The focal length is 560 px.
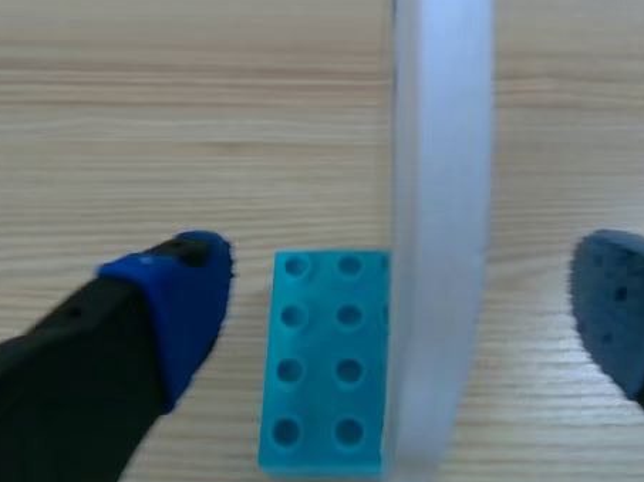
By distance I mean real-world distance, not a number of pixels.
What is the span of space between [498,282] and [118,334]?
5.49 inches

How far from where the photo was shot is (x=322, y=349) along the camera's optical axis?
0.149 metres

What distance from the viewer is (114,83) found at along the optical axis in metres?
0.246

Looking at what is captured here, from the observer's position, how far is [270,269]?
0.657 ft

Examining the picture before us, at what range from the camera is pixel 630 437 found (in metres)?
0.163

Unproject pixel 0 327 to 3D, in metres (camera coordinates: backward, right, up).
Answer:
(-0.194, -0.107, -0.029)

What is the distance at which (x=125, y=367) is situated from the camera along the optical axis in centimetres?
9.0

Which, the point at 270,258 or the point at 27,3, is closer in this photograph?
the point at 270,258

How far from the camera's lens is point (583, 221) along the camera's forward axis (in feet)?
0.664

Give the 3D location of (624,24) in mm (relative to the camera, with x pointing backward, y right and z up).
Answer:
(-255, 145, 104)

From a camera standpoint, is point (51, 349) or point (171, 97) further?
point (171, 97)

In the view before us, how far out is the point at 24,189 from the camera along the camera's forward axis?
221mm

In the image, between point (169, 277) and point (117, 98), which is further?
point (117, 98)

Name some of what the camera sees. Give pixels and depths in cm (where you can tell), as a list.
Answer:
- leaf card (438, 165)
- studded block (327, 366): 14.7 cm

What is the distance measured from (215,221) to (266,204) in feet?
0.065

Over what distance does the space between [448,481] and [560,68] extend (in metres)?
0.182

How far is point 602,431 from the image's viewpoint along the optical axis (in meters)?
0.165

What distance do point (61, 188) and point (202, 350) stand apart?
0.139m
